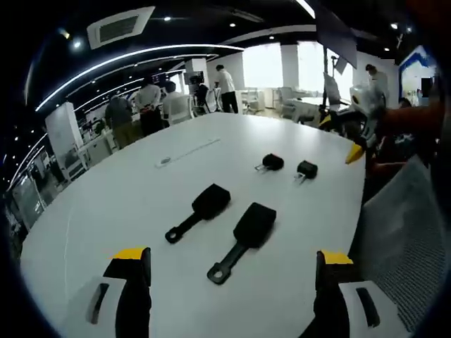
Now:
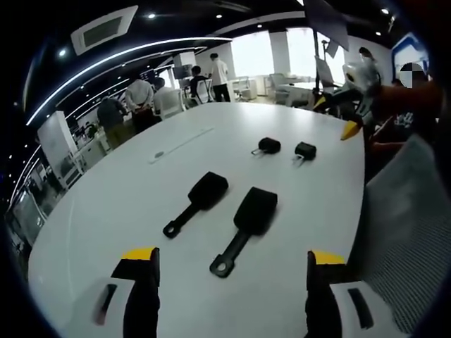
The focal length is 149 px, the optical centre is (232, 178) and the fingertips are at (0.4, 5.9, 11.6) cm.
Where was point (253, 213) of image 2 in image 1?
[252, 227]
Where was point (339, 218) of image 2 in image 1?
[333, 236]
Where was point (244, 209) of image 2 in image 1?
[244, 222]
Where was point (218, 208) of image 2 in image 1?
[219, 219]
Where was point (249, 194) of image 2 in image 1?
[249, 209]
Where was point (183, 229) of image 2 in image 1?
[185, 236]
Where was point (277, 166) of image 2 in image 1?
[279, 183]
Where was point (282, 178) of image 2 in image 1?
[283, 195]
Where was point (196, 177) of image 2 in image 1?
[201, 188]
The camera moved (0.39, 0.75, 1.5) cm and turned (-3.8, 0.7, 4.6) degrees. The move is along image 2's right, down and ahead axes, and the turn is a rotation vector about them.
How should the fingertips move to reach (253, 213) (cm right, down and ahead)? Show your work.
Same point in image 1: (252, 227)
Lens distortion: small
With the camera's turn undone = (252, 227) rotated by (3.8, -0.7, -4.6) degrees = (253, 215)
Disparity in y = 215 - 213 = 2 px, too small to triangulate
Depth by eye ≈ 22.0 cm
Right of the camera = (x - centre x) × depth / focal length = (253 - 232) × 22.0 / 149 = 3.1 cm
Down from the camera = (y - centre y) × depth / focal length = (213 - 178) × 22.0 / 149 = 5.2 cm
Offset = (right, down, depth) - fingertips = (3.1, 5.2, 22.0) - (0.4, 5.9, 11.6) = (2.7, -0.7, 10.4) cm
Would closing now pinch that exact spot? no
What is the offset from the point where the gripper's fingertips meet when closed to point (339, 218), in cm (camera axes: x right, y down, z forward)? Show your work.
Same point in image 1: (333, 236)
Lens distortion: too large to triangulate
Depth by eye ≈ 20.8 cm
Right of the camera ≈ 18.9 cm
Down from the camera ≈ 7.1 cm
Offset = (right, down, depth) - fingertips = (18.9, 7.1, 20.8) - (0.4, 5.9, 11.6) = (18.5, 1.2, 9.2) cm
Would closing now pinch that exact spot? no
